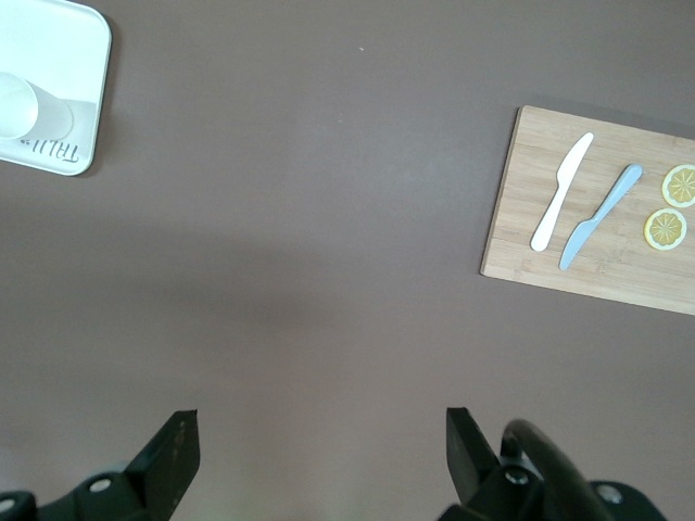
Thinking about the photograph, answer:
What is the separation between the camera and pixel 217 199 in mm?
590

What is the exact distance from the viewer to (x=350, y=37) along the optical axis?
1.841ft

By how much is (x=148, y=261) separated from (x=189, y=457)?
20.54 inches

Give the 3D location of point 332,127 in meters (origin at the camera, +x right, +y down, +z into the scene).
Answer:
(-0.024, -0.186, 0.578)

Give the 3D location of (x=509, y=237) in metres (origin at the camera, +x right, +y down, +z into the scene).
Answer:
(0.226, -0.035, 0.593)

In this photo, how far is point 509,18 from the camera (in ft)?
1.839

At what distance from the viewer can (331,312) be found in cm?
61.6

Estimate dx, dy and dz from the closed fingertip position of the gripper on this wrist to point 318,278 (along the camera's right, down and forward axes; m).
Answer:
(-0.034, -0.036, 0.445)

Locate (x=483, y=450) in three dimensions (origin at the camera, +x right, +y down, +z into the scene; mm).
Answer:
(37, 53, 117)

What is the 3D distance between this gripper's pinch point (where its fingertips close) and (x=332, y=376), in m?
0.480

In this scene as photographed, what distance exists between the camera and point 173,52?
0.561 meters

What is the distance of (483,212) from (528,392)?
0.285 meters

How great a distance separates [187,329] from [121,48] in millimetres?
397

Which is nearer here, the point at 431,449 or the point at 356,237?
the point at 356,237

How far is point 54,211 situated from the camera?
1.934ft

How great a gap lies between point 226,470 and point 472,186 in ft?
1.870

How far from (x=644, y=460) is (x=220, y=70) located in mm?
865

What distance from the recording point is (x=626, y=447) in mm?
654

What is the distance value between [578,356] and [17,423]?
2.814 ft

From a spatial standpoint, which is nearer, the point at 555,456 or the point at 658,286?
the point at 555,456

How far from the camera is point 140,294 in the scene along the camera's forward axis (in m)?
0.608

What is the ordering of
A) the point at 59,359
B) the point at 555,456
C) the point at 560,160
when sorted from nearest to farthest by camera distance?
the point at 555,456 < the point at 560,160 < the point at 59,359

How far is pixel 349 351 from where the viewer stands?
625 millimetres

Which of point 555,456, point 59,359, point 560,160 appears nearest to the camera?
point 555,456

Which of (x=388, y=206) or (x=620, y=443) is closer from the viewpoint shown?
(x=388, y=206)

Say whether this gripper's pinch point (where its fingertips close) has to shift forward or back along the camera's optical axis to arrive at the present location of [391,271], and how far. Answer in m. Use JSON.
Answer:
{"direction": "forward", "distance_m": 0.445}

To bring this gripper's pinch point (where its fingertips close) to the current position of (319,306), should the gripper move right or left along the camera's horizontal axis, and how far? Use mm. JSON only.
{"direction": "left", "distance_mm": 33}
